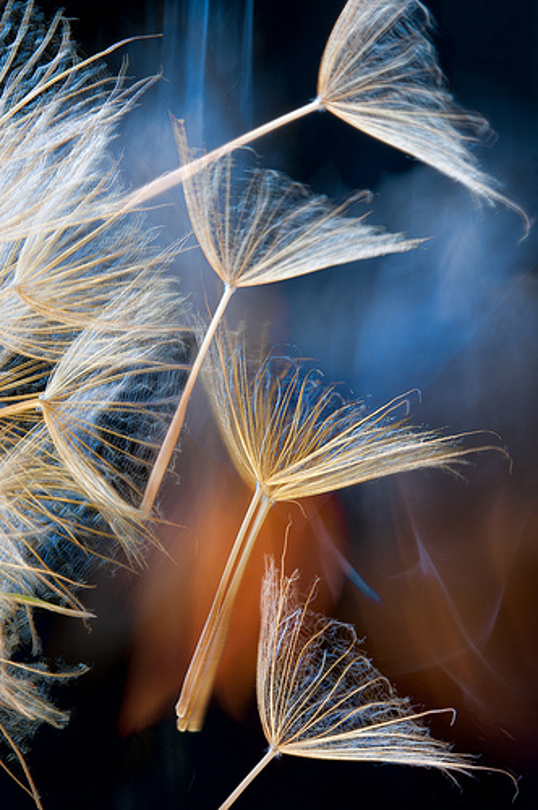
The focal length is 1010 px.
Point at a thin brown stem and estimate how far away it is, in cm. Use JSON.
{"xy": [217, 621], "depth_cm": 7.9}
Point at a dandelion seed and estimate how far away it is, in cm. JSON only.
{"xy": [294, 465], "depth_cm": 7.8}
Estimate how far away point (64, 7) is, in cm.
8.1
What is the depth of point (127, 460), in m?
0.080
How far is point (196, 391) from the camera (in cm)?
8.0
